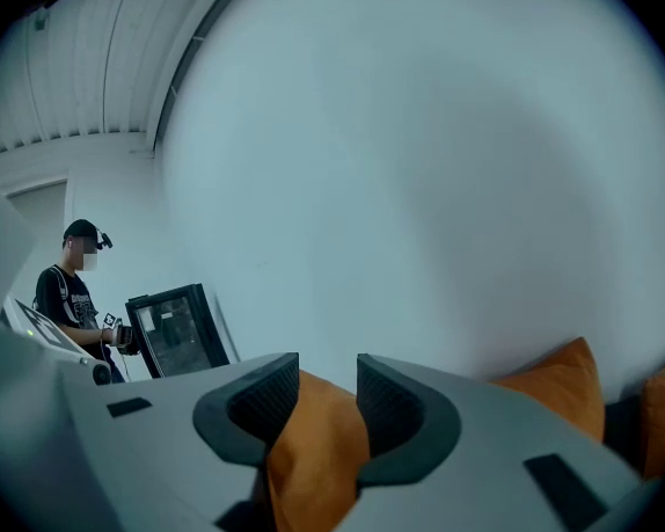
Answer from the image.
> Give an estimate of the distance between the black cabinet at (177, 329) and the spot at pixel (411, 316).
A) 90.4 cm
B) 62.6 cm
A)
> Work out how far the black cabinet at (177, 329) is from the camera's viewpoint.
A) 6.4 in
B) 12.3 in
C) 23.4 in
C)
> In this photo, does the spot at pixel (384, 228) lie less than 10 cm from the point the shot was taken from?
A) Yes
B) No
B)
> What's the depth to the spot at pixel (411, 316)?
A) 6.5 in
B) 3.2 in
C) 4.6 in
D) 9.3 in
D)
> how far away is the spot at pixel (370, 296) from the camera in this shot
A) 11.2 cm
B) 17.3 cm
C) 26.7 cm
C)
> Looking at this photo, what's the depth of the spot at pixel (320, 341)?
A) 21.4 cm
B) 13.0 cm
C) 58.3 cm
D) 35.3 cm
D)
